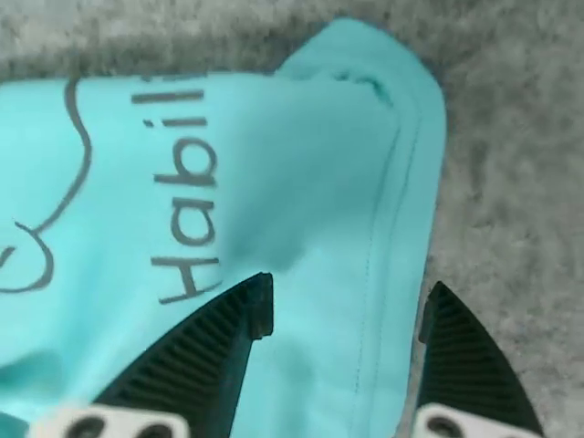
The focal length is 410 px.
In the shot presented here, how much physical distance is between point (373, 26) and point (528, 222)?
78 millimetres

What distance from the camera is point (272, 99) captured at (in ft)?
0.367

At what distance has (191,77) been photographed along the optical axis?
0.115 metres

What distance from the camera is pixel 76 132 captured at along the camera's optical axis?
0.116 m

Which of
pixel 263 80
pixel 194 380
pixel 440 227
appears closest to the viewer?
pixel 194 380

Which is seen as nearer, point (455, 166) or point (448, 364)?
point (448, 364)

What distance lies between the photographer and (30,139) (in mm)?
117

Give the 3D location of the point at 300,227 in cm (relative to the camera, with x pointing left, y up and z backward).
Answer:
(0.0, -0.3, -12.9)

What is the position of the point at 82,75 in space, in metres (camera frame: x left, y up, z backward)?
(0.062, 0.041, -0.117)

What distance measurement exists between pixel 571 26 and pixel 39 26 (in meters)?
0.145

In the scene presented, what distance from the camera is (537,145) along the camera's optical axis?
12.3 centimetres

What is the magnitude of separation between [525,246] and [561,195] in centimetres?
2.0

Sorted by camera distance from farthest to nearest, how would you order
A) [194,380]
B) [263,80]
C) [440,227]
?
1. [440,227]
2. [263,80]
3. [194,380]

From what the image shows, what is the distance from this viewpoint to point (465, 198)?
0.427 feet

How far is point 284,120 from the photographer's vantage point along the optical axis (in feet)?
0.375

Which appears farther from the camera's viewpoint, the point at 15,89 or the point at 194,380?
the point at 15,89

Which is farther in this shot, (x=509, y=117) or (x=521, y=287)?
(x=521, y=287)

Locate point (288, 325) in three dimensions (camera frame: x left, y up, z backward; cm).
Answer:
(0.4, -3.7, -14.2)

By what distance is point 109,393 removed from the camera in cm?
8.0

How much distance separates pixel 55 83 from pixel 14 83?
1.3 centimetres

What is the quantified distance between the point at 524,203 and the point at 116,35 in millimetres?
131

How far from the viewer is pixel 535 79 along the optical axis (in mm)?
115

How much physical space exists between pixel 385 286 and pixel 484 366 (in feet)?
0.160
